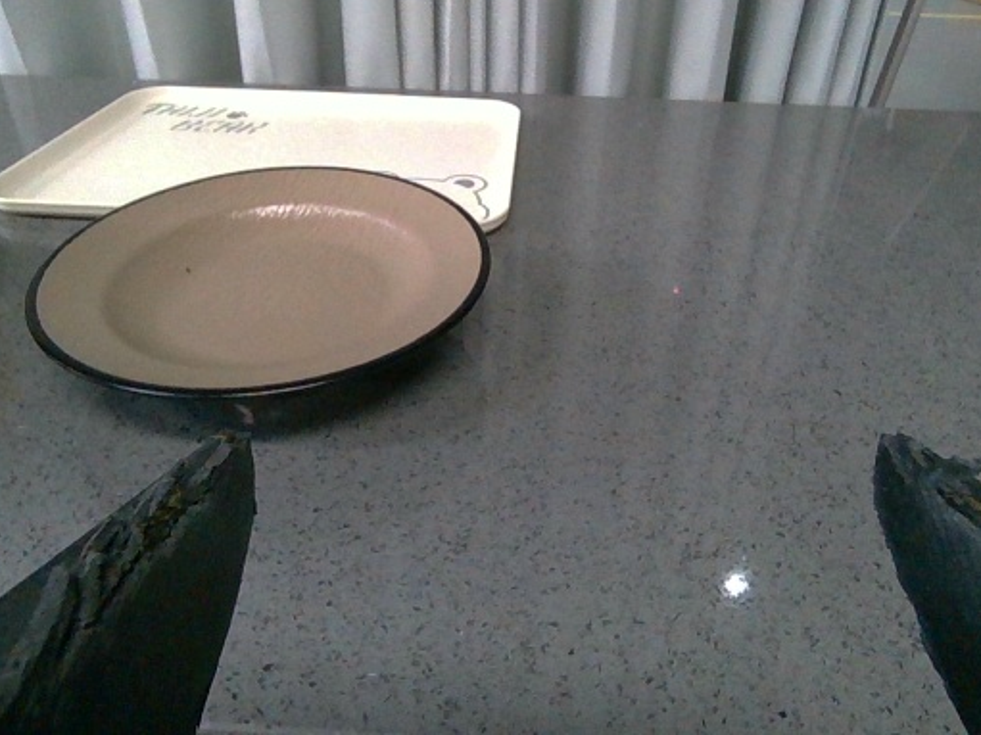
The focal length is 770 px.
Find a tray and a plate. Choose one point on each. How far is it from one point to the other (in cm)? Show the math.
Tray: at (160, 139), depth ≈ 65.7 cm
Plate: at (258, 283), depth ≈ 41.9 cm
Offset across the image ≈ 20.0 cm
Depth offset = 65.7 − 41.9 = 23.8 cm
Straight-line distance = √(offset across the image² + depth offset²) = √(20.0² + 23.8²) = 31.1 cm
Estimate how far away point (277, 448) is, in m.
0.337
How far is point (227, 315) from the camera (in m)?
0.392
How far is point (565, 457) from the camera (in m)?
0.336
